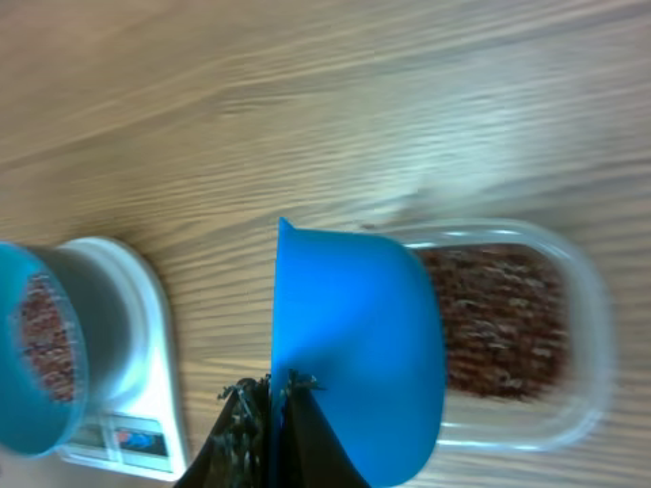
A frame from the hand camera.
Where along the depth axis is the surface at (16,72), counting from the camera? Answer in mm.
417mm or so.

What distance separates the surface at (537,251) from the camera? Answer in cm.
Maybe 24.1cm.

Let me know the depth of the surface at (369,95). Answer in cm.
I'd say 30.7cm.

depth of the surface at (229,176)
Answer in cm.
It's 34.8cm away.

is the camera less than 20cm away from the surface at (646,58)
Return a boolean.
False

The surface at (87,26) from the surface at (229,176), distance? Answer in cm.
Looks like 20.7cm.

